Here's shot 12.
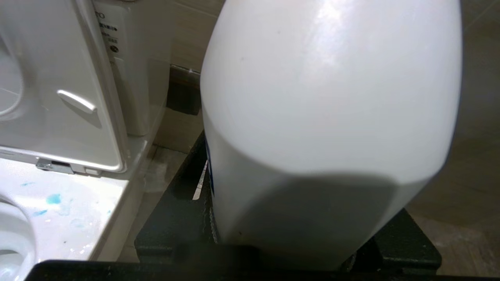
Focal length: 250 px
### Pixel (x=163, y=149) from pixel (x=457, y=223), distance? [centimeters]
125.1 centimeters

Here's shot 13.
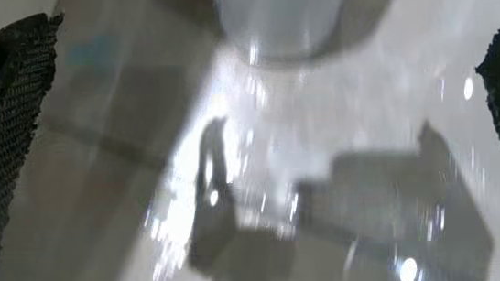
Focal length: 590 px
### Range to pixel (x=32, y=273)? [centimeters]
30.3 centimeters

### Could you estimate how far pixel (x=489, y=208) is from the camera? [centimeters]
30.6 centimeters

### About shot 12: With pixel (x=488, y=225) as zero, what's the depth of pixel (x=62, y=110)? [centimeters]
-66.9 centimeters

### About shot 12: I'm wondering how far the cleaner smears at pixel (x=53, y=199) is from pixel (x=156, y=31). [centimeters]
32.5 centimeters

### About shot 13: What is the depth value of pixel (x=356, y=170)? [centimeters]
31.0 centimeters

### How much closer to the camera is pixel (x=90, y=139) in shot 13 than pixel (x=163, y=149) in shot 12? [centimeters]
69.3 centimeters

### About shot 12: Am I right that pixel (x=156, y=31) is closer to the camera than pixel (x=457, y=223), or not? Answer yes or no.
Yes

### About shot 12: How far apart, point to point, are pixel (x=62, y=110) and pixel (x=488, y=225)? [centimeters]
144.2 centimeters

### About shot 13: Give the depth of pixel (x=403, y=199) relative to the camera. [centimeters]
30.8 centimeters

